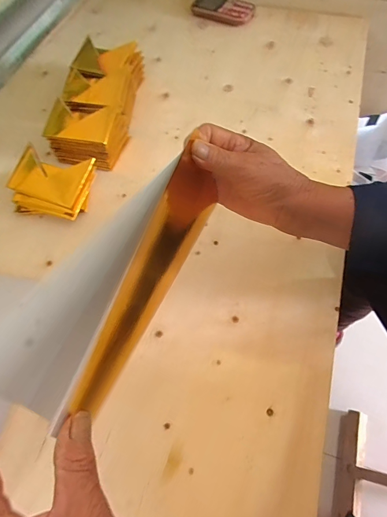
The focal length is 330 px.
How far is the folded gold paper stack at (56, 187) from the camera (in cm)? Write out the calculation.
Edges: (8, 180), (88, 198)
Real span ≈ 11.5 cm
Span in the image = √((88 − 8)² + (198 − 180)²) = 82 px
Depth = focal length × real span / span in the image = 330 × 11.5 / 82 = 46.3 cm
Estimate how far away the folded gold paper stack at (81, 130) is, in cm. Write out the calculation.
Edges: (44, 127), (126, 143)
Real span ≈ 12.8 cm
Span in the image = √((126 − 44)² + (143 − 127)²) = 84 px
Depth = focal length × real span / span in the image = 330 × 12.8 / 84 = 50.3 cm
